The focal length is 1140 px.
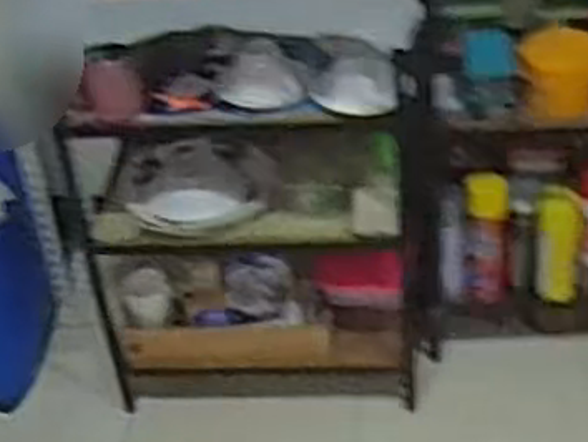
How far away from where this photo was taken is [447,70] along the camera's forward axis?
1.701m

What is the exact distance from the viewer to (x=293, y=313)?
1.829 metres

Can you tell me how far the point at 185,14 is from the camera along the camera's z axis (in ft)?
4.827

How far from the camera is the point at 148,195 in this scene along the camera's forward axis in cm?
168.9

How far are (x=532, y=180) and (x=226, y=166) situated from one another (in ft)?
1.595

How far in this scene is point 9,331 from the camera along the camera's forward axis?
1942 millimetres

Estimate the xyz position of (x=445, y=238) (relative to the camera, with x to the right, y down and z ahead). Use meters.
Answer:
(0.244, 0.028, 1.829)

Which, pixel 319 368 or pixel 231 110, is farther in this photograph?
pixel 319 368

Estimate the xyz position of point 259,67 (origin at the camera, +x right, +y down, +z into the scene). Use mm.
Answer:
(-48, -218, 1614)

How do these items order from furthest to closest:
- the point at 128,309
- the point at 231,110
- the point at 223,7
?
the point at 128,309
the point at 231,110
the point at 223,7

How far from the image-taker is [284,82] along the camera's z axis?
1.610 m

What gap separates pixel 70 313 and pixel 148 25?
72.8 cm

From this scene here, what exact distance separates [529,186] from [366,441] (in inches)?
19.08

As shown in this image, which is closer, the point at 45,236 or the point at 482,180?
the point at 482,180

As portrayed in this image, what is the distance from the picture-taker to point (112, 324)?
181.5 cm

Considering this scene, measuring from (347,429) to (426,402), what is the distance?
0.147 metres

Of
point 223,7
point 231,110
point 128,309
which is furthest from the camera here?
point 128,309

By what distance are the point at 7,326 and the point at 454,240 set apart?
0.765 metres

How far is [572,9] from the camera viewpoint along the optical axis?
1.777 m

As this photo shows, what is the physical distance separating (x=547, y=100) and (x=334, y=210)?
35.9 centimetres

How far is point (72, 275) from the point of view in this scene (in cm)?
206.9

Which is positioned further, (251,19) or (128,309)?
(128,309)

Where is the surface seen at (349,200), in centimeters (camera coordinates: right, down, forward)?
(8.2, -3.1, 167.8)
